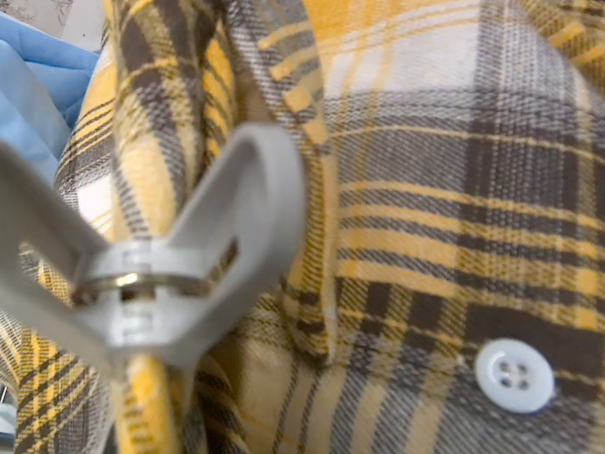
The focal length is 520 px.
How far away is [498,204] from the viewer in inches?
5.60

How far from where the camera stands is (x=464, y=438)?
0.127 m

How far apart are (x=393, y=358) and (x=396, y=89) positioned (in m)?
0.068

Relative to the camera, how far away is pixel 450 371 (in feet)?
0.432

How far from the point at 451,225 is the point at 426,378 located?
3.4 cm

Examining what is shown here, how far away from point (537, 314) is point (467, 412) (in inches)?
1.00

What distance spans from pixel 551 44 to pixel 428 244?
65 mm

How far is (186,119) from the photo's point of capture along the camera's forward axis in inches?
3.42

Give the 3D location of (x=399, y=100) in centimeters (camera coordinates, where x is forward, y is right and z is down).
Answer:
(15.5, 2.5, -3.3)

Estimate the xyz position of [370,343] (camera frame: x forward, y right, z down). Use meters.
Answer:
(0.136, 0.013, 0.024)

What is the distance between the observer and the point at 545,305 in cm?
13.5

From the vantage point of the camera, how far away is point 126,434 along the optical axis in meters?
0.071

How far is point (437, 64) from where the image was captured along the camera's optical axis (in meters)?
0.157

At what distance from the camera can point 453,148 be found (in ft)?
0.483

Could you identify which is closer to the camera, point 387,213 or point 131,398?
point 131,398

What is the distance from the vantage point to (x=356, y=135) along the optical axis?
6.07 inches

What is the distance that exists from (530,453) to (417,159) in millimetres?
62

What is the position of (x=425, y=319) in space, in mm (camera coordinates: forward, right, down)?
(136, 25, 18)
